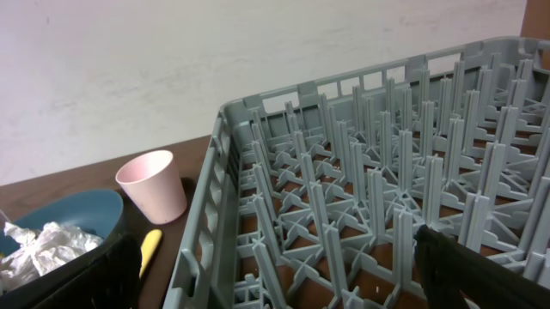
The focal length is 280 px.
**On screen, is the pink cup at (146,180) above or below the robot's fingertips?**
above

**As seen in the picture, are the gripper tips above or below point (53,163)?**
below

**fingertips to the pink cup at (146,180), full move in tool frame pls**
left by 15.5 cm, then down by 10.0 cm, then forward by 22.1 cm

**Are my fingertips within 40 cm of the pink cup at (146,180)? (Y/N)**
Y

